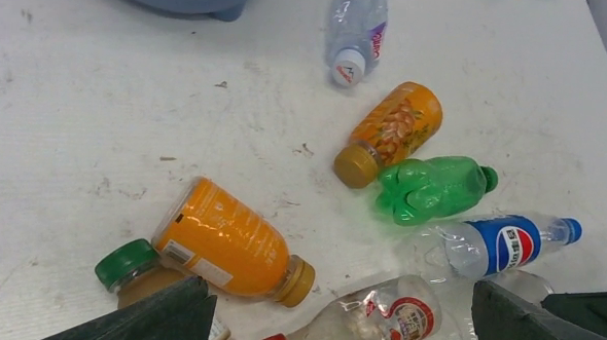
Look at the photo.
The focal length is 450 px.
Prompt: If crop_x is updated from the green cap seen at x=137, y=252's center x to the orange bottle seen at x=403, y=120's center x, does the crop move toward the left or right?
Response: right

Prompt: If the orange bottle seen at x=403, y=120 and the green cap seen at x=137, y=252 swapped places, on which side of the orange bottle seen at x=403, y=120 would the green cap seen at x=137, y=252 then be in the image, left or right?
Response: right

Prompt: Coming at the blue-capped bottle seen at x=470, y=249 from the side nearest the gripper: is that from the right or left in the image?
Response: left

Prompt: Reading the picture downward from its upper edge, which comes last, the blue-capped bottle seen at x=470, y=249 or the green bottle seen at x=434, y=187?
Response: the blue-capped bottle

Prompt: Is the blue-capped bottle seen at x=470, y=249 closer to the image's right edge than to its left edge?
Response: yes

